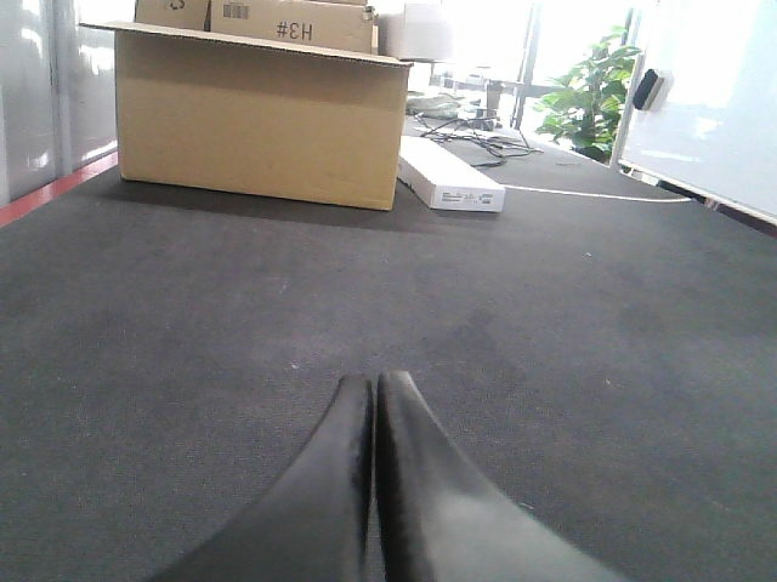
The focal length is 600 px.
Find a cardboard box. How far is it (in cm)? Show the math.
Position in the image: (233, 114)
Opposite edges: (117, 99), (400, 133)
Apparent span = √((400 - 117)² + (133 - 99)²) = 285 px
Physical span ≈ 44.4 cm
Depth = focal length × physical span / apparent span = 600 × 44.4 / 285 = 93.5 cm
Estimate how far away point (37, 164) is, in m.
0.95
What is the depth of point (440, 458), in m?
0.08
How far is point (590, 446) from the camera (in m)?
0.44
